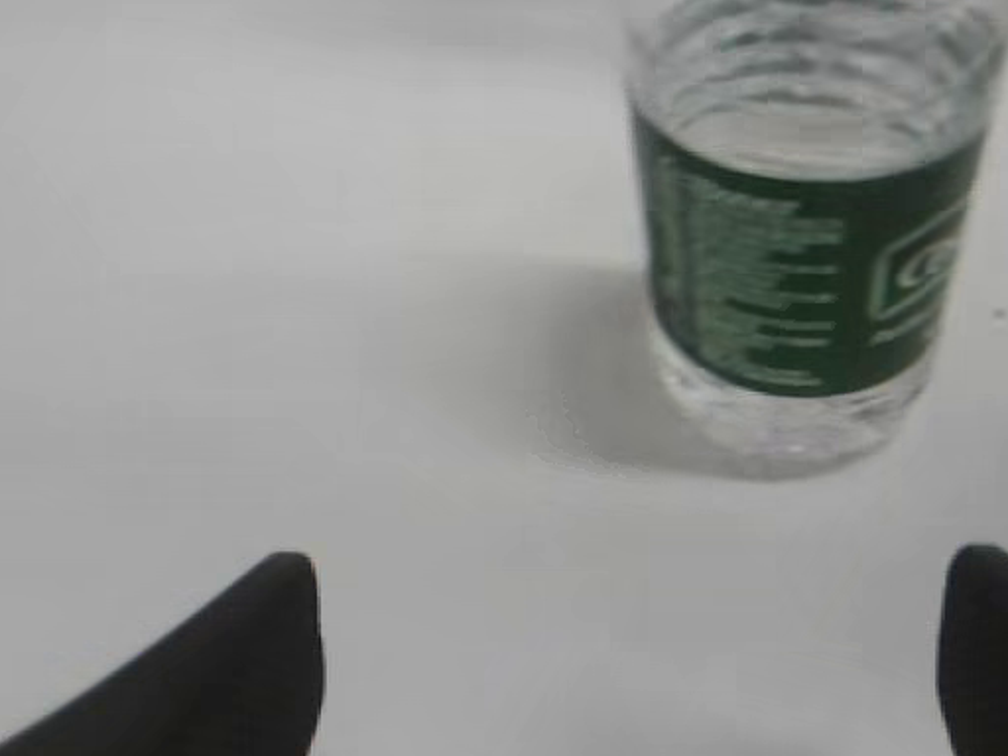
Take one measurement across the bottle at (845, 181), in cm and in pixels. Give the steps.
Actual size: about 5.4 cm
Endpoints: (640, 181), (973, 181)
Size in pixels = 973 - 640 = 333 px
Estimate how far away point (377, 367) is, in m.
0.234
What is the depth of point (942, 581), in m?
0.189
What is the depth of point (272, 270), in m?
0.258
